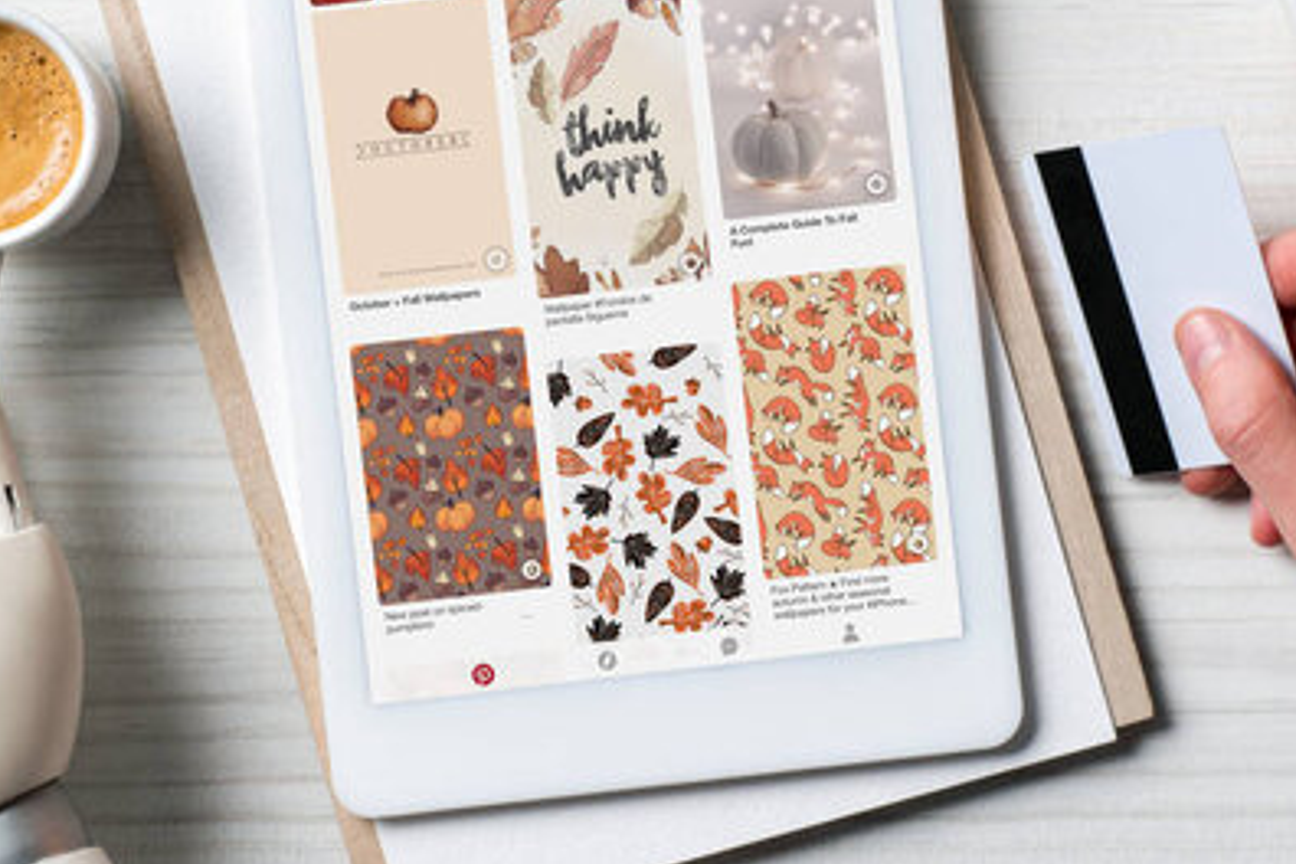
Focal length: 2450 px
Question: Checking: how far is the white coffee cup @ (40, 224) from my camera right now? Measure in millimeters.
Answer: 585 mm

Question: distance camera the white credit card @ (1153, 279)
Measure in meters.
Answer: 0.609 m

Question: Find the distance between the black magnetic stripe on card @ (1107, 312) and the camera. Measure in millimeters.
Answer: 612 mm

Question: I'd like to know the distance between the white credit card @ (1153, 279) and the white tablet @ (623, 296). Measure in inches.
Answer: 5.2 in

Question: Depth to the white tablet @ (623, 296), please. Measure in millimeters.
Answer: 615 mm

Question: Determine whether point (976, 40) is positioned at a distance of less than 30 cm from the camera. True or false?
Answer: False

